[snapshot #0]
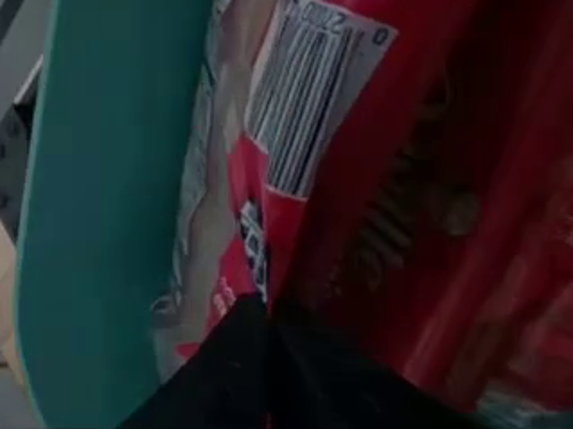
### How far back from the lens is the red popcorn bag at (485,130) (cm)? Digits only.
13.5

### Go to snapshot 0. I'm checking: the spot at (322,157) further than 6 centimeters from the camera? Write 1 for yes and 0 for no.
1

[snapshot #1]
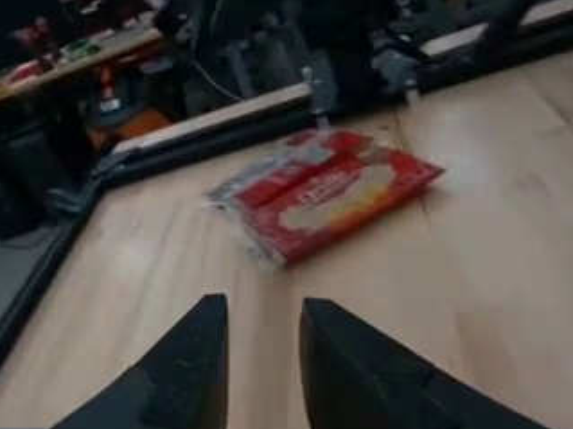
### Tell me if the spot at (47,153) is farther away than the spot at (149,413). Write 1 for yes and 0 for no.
1

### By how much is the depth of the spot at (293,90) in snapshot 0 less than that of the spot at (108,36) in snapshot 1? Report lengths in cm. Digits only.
284.1

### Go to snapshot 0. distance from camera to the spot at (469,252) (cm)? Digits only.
13.7

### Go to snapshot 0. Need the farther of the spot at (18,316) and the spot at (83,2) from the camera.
spot at (18,316)

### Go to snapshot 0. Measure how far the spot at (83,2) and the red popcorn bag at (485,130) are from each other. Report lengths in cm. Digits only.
11.0

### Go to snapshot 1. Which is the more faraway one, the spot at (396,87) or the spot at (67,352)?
spot at (396,87)

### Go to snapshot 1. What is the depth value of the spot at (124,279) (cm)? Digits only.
55.9

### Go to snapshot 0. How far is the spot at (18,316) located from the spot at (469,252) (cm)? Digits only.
14.4

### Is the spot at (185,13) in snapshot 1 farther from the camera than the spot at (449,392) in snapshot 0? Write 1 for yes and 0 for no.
1

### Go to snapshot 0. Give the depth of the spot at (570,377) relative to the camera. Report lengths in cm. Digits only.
14.2

